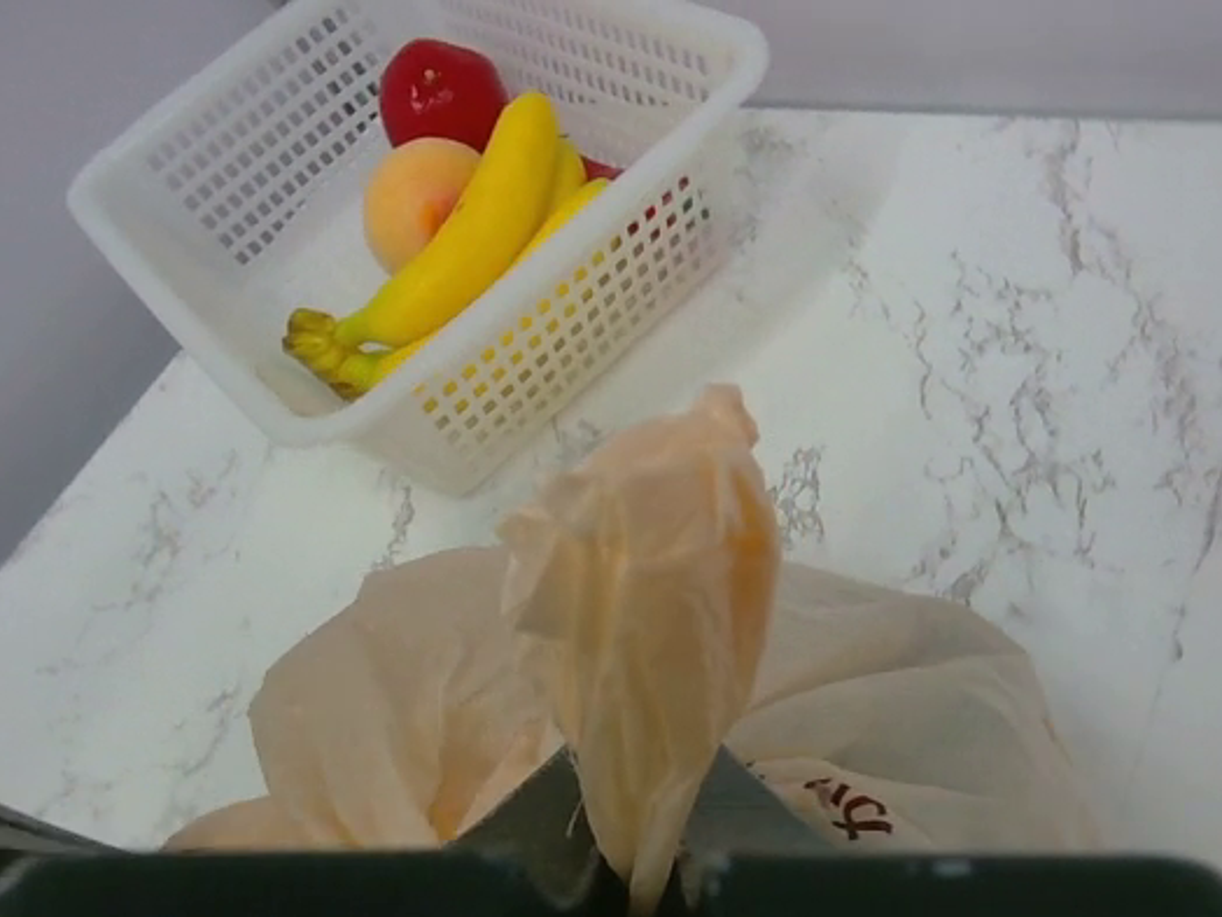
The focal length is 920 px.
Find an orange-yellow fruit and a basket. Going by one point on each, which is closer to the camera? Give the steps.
Orange-yellow fruit: pixel (411, 197), depth ≈ 44.3 cm
Basket: pixel (225, 204), depth ≈ 56.7 cm
Depths: 44.3 < 56.7
Answer: orange-yellow fruit
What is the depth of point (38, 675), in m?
0.473
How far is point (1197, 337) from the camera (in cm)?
36.3
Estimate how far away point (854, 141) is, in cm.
48.7
